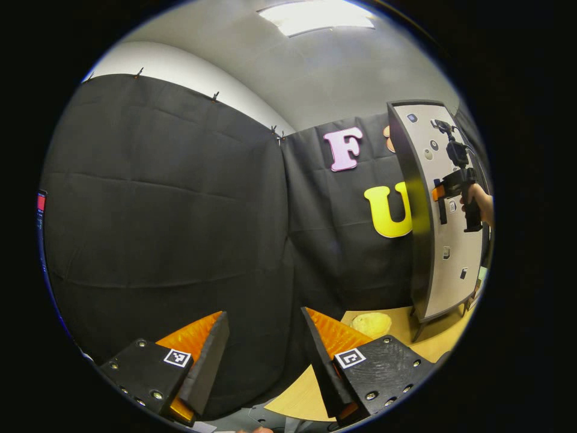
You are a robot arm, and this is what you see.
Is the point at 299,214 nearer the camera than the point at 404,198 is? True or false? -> False.
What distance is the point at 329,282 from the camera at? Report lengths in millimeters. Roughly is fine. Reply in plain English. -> 1081 millimetres, roughly.
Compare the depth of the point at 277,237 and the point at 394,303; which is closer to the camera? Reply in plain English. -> The point at 394,303, I think.
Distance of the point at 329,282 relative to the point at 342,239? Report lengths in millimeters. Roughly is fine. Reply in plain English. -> Just about 308 millimetres.
